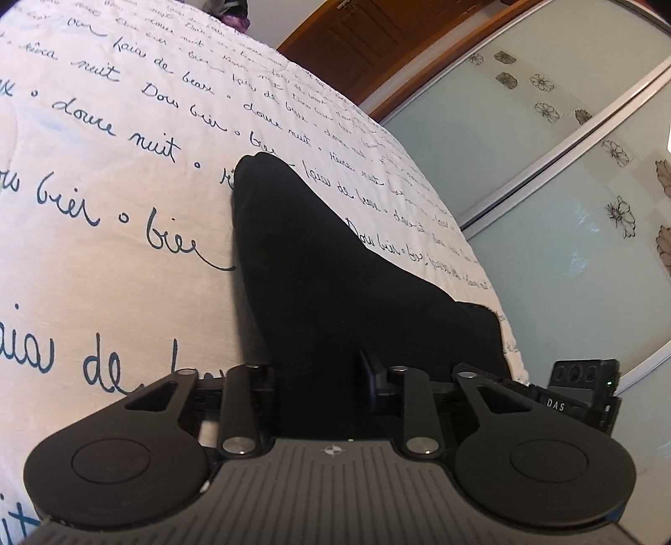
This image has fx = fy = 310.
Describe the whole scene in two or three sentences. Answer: The view looks across a white, bed-like surface covered in blue cursive writing, with a piece of black fabric lying on it near the jaws of a dark gripper. On the right are pale, glossy sliding panels decorated with flowers and leaves. A brown wooden door is visible in the background at the top.
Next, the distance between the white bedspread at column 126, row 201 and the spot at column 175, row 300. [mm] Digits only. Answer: 54
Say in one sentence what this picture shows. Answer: A black gripper is at a piece of black cloth lying on a white bed cover printed with blue handwriting-style words, in a room with large sliding panels.
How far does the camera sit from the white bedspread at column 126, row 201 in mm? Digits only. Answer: 116
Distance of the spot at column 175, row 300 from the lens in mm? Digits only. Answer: 114
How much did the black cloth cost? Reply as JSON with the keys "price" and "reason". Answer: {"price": null, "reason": "The photo doesn't show what the cloth cost, so I can't tell."}
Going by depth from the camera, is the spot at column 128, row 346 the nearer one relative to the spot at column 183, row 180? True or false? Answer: True
